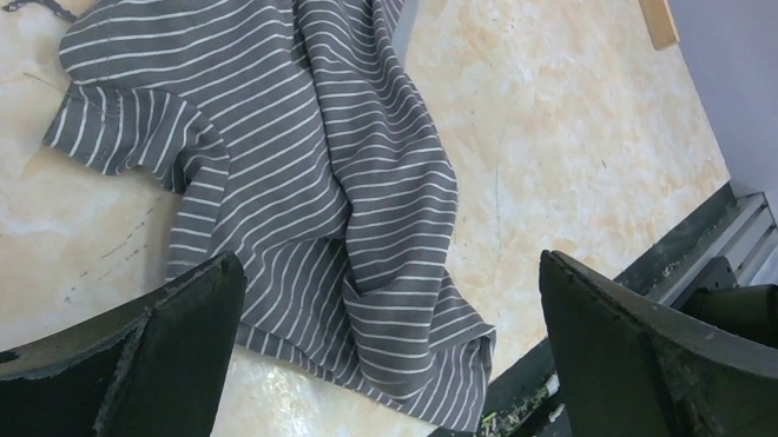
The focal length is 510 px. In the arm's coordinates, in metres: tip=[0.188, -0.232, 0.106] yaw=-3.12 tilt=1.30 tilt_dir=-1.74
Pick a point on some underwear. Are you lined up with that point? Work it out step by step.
Underwear: pixel (296, 152)
Where the gripper would land if lowered vertically: (276, 303)
Offset right in the image ≈ -0.003 m
Offset up in the image ≈ 0.062 m
Image right, in the arm's axes = (cos(yaw), sin(yaw)) = (cos(-3.12), sin(-3.12)) = (-1.000, -0.022)
Image up, in the arm's axes = (-sin(yaw), cos(yaw)) = (0.022, -1.000)
Move = offset right × image right + offset up × image up = -0.003 × (-1.000, -0.022) + 0.062 × (0.022, -1.000) = (0.004, -0.062) m
Target = tip + move = (0.188, -0.232) + (0.004, -0.062) = (0.192, -0.294) m
Distance to move = √(0.004² + (-0.062)²) = 0.062 m
Lined up (within 0.02 m)? 0.062 ≥ 0.02, so no
